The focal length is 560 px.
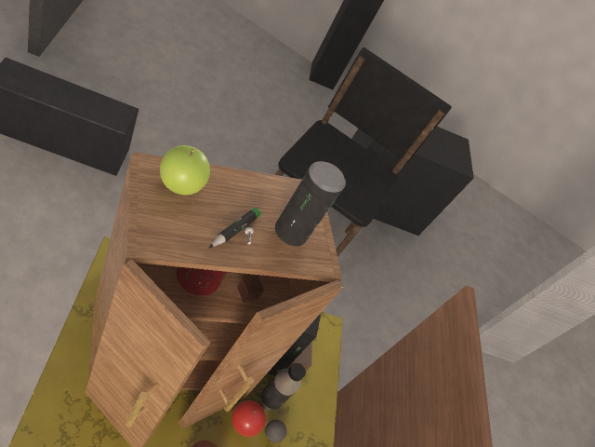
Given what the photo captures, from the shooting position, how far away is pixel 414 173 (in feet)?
8.807

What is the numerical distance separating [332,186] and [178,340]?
278 millimetres

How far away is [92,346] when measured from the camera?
103.2 centimetres

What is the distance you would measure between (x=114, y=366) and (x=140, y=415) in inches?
3.83

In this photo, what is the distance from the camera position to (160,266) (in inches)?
34.76

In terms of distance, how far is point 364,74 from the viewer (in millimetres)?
2283

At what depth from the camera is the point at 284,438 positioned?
1086mm

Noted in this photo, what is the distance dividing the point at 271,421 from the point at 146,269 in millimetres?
430

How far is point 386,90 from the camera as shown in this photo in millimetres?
2284

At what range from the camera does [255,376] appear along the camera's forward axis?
100.7cm

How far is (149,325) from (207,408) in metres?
0.349

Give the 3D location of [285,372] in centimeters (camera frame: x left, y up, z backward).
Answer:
(2.2, -28.3, -106.0)

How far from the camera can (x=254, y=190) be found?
0.860m

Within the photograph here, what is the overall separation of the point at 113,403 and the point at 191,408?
13.5cm

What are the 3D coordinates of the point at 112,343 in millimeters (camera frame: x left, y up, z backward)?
(278, -180, -827)

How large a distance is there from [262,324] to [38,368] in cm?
141.9

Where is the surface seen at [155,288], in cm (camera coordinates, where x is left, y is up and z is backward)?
(17.8, -8.1, -69.1)

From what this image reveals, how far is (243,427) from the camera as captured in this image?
1.049m
